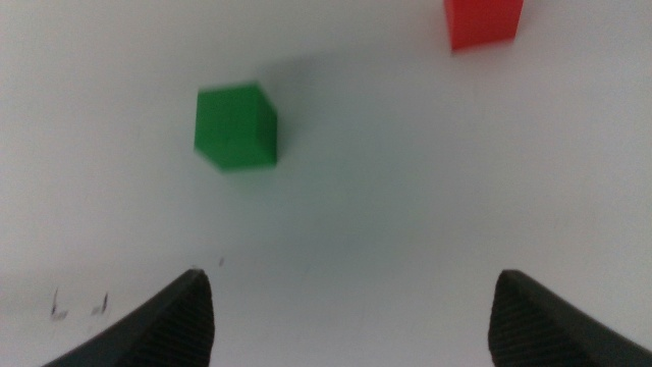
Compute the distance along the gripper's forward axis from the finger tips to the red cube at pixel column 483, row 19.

Approximately 277 millimeters

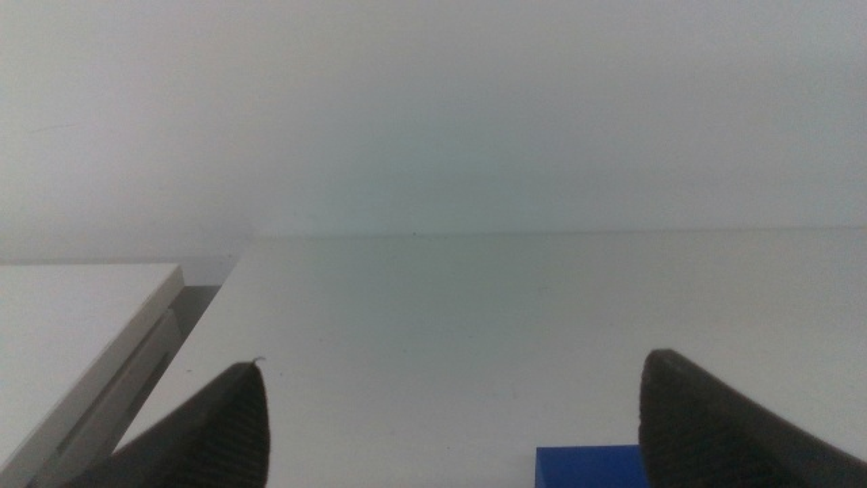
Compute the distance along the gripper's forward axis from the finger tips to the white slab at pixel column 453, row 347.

Approximately 310 millimeters

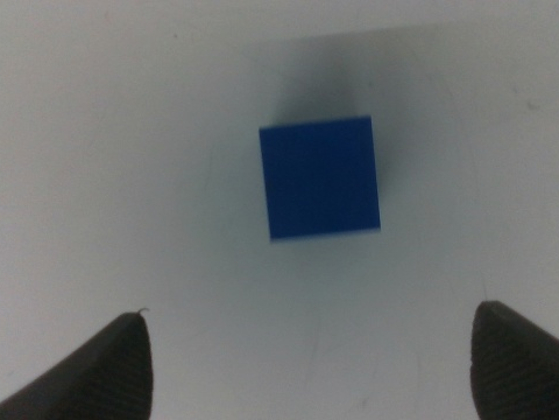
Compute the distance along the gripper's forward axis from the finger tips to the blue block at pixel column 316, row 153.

Approximately 125 millimeters

